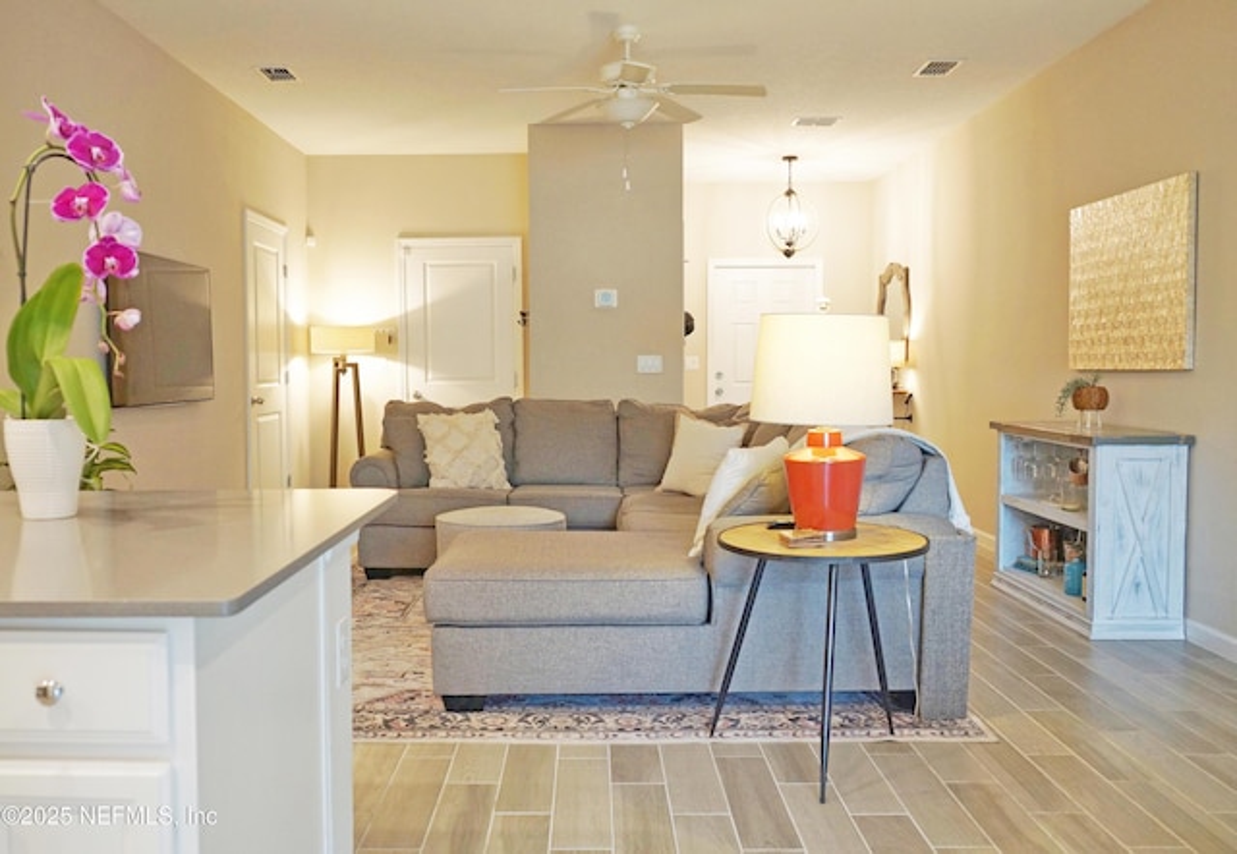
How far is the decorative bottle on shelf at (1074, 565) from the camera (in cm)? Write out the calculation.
Edge pixels: (1074, 539), (1074, 597)
True size ≈ 25.3 cm
Size in the image = 597 − 539 = 58 px
Focal length ≈ 1050 px
Distance from the camera = focal length × true size / size in the image = 1050 × 25.3 / 58 = 458.0 cm
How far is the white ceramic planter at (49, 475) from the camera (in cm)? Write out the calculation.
Edge pixels: (44, 419), (44, 520)
True size ≈ 16.6 cm
Size in the image = 520 − 419 = 101 px
Distance from the camera = focal length × true size / size in the image = 1050 × 16.6 / 101 = 172.6 cm
